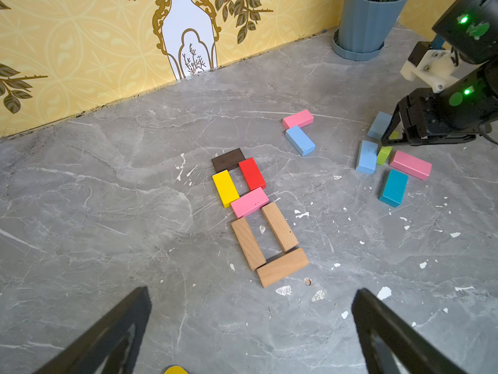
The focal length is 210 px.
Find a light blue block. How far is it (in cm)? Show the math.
Pixel: (298, 138)
Opposite edges: (290, 128), (310, 152)
Size in the image = √((310 − 290)² + (152 − 128)²) = 31 px
True size ≈ 6.2 cm
Depth = focal length × true size / size in the image = 210 × 6.2 / 31 = 42.0 cm
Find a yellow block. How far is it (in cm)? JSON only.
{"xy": [225, 187], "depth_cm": 36.6}
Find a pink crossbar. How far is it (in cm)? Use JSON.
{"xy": [408, 164], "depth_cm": 37.0}
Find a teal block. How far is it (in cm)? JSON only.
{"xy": [393, 189], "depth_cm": 34.9}
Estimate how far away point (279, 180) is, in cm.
38.4
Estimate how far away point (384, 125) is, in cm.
41.6
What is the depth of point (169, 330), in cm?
28.0
